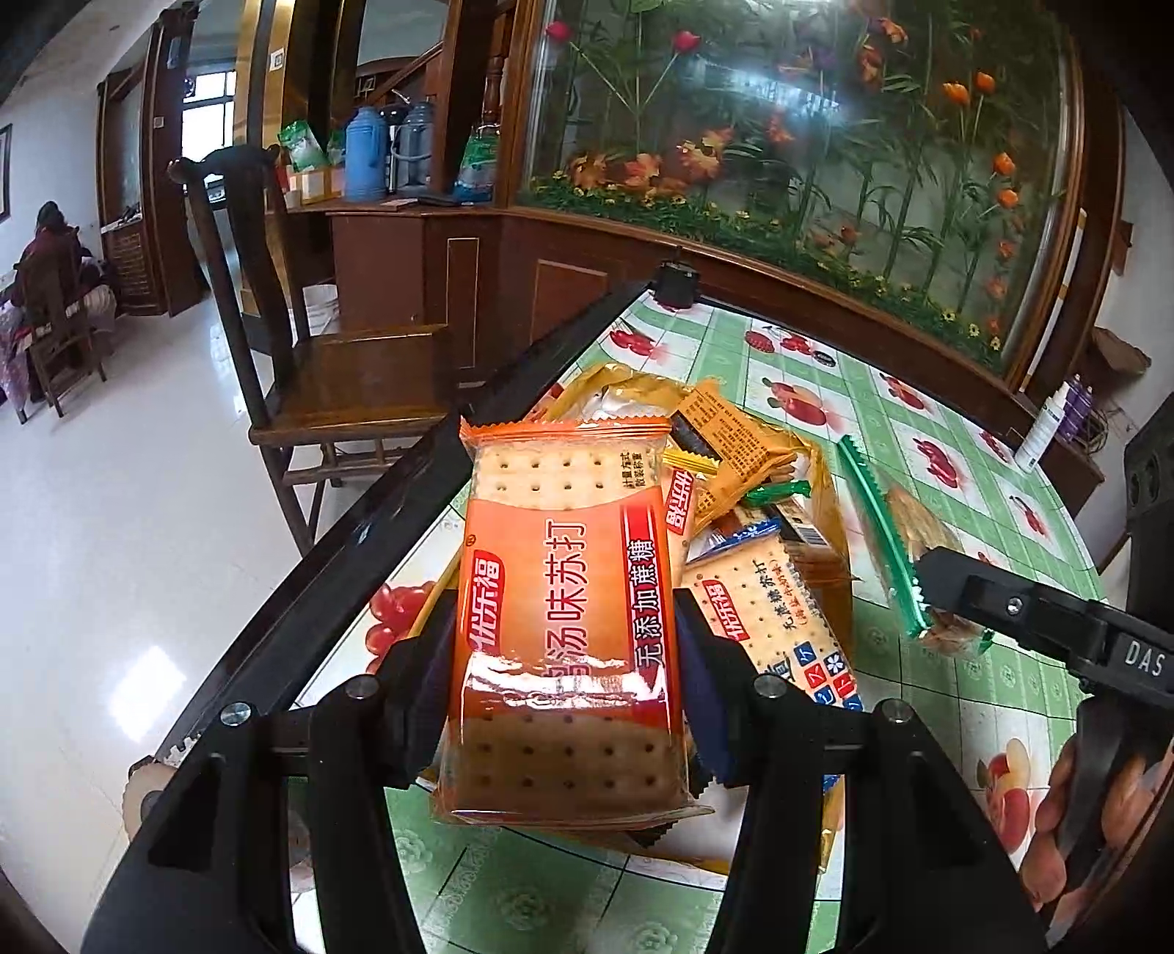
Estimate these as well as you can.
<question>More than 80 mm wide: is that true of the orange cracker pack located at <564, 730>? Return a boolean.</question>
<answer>false</answer>
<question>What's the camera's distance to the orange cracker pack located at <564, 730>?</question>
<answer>8.8 cm</answer>
